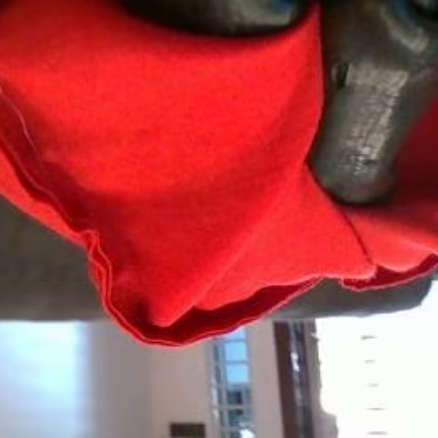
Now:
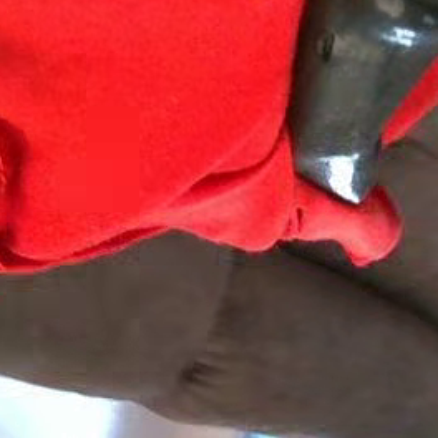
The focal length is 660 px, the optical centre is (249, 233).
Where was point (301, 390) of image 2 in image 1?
hidden
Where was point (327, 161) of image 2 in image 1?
moved
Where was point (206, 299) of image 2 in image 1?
hidden
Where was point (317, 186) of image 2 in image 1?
on the gripper
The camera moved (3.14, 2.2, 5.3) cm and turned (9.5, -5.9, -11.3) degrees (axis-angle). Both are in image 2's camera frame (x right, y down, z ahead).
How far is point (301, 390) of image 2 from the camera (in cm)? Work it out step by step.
In image 1: hidden, so can't triangulate
Estimated depth ≈ 77.6 cm
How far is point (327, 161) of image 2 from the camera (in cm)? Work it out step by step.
In image 1: it moved, so can't triangulate
Estimated depth ≈ 7.8 cm
